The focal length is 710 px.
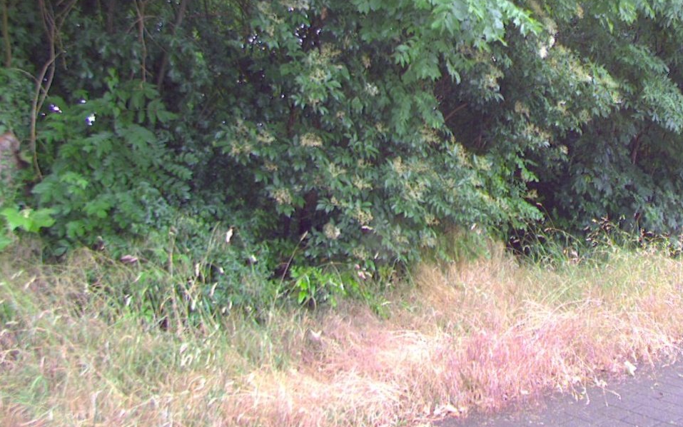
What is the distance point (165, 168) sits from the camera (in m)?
4.66

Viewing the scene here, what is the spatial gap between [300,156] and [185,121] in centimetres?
79

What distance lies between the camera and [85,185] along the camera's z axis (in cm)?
450

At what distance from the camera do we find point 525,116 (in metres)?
6.42

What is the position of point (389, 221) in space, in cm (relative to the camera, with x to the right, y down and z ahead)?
(35, 5, 513)

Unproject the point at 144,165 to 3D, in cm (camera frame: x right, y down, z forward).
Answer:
(-122, -30, 453)

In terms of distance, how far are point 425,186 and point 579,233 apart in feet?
11.7

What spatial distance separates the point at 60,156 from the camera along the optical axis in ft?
14.9

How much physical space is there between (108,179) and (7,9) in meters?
1.08

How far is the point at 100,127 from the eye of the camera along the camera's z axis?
14.8 feet

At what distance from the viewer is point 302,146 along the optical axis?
188 inches

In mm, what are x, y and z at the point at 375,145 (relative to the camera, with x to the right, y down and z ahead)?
(242, -449, 4831)

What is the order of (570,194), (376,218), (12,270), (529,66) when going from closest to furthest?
1. (12,270)
2. (376,218)
3. (529,66)
4. (570,194)

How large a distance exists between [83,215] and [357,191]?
1698mm

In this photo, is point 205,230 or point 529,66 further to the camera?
point 529,66

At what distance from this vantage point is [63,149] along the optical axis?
169 inches

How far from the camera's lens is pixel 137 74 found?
4.70 m

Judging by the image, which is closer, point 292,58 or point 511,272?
point 292,58

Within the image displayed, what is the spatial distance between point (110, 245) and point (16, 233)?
1.69ft

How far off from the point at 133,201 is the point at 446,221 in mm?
2616

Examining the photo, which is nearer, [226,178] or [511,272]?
[226,178]

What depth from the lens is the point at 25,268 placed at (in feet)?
13.8

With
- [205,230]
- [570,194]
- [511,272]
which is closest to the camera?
[205,230]
